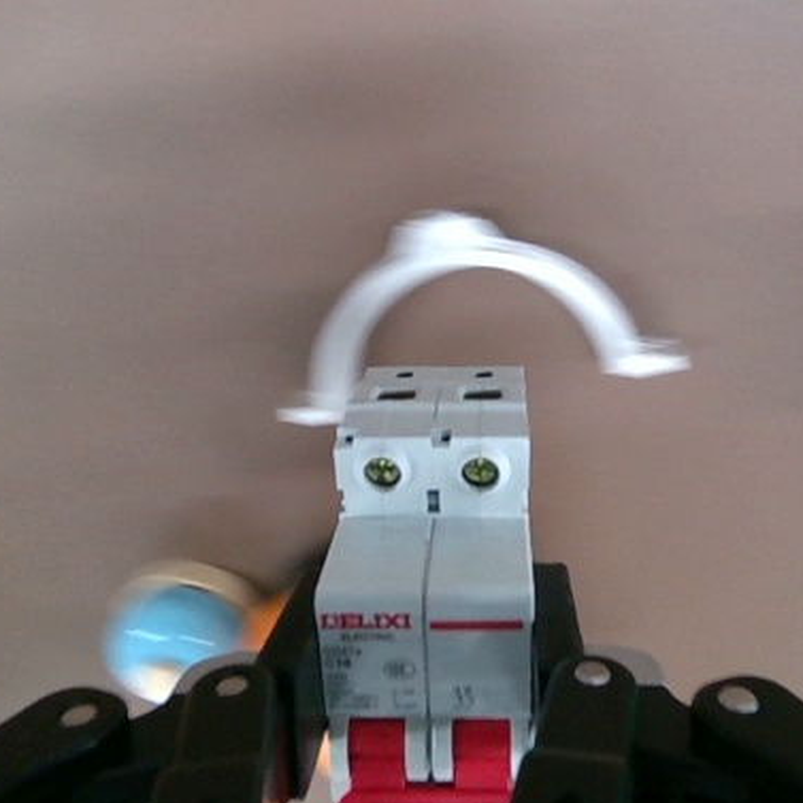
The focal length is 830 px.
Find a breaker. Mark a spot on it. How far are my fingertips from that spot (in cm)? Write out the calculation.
Where the fingertips would meet: at (432, 608), depth ≈ 16.4 cm
Breaker: at (431, 586), depth ≈ 13.5 cm
Ahead = object depth - fingertip depth = 13.5 - 16.4 = -2.9 cm
Right of the fingertips ≈ 0.2 cm
Down from the fingertips ≈ -1.4 cm
Distance = sqrt(ahead^2 + right^2 + down^2) = sqrt((-2.9)^2 + 0.2^2 + (-1.4)^2) = 3.2 cm
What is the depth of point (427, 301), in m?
0.33
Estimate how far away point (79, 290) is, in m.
0.34
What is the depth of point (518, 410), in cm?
16.1
